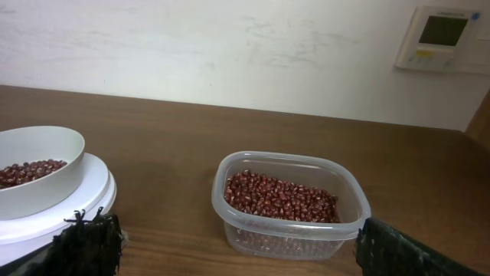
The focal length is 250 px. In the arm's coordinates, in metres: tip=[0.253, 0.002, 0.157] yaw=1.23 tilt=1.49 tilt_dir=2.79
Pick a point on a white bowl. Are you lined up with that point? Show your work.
White bowl: pixel (31, 144)
Spot straight below the gripper: below the image
Error right in the image ~ -0.252 m
Error up in the image ~ 0.191 m
Image right, in the arm's axes = (cos(yaw), sin(yaw)) = (cos(1.23), sin(1.23)) = (0.334, 0.942)
Image up, in the arm's axes = (-sin(yaw), cos(yaw)) = (-0.942, 0.334)
Move = error right * image right + error up * image up = -0.252 * (0.334, 0.942) + 0.191 * (-0.942, 0.334) = (-0.264, -0.174) m
Target = tip + move = (0.253, 0.002) + (-0.264, -0.174) = (-0.011, -0.172) m
Distance to move = sqrt((-0.264)**2 + (-0.174)**2) = 0.316 m
Lined up (within 0.02 m)? 0.316 >= 0.02, so no
